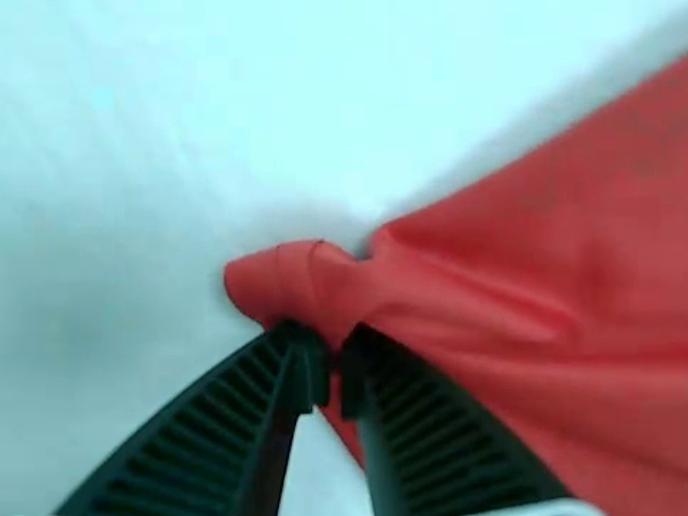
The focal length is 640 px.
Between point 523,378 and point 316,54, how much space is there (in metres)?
0.08

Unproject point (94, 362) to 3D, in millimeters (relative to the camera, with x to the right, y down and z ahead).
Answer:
(-53, 22, 139)

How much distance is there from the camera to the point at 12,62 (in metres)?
0.11

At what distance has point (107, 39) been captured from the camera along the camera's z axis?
108 millimetres

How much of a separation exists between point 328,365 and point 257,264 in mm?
24

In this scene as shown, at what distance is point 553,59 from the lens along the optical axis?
0.361 ft

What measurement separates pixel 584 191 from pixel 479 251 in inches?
0.91

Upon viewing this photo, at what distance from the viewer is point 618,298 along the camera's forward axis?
0.440ft

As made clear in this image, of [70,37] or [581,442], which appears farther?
[581,442]

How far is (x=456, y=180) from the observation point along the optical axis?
0.12 m

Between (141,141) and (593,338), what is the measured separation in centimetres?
10.0

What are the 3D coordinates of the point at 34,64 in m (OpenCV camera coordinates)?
(-0.052, -0.033, 0.110)

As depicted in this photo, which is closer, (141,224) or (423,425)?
(423,425)

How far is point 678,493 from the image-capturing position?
15.5cm

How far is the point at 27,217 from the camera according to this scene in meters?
0.12

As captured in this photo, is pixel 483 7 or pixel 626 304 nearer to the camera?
pixel 483 7

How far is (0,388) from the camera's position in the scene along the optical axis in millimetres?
141

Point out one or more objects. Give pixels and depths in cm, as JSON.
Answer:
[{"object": "red shirt", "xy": [591, 328], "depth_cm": 13.7}]
